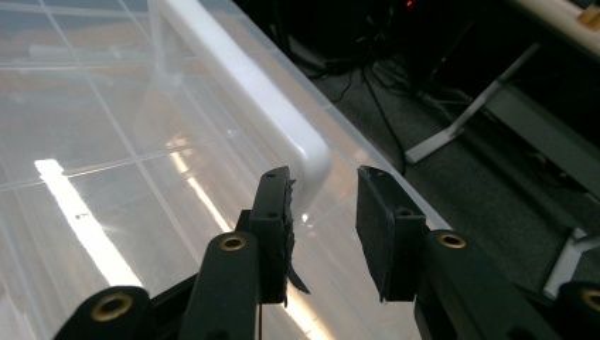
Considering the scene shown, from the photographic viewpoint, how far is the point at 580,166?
130.0 centimetres

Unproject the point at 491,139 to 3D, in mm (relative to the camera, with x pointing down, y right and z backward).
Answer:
(-173, 1101, -1752)

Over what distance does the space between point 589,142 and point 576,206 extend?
521 millimetres

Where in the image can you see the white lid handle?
(244,88)

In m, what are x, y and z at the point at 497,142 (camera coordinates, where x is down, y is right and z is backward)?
(-0.157, 1.131, -1.748)

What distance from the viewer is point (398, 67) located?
1.933 m

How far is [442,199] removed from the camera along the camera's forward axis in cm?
137.1

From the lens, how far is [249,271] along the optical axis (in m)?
0.061

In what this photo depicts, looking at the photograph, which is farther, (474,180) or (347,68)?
(347,68)

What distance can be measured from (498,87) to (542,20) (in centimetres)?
59.3

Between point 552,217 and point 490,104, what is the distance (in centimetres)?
64.7

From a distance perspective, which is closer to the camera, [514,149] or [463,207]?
[463,207]

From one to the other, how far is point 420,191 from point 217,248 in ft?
4.628

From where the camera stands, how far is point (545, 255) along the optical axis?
1.343 metres

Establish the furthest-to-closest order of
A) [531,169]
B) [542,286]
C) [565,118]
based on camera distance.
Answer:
[531,169], [565,118], [542,286]

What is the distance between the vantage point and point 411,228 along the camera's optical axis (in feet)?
0.240

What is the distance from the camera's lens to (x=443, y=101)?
1780 mm

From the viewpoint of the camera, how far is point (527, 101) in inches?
53.20
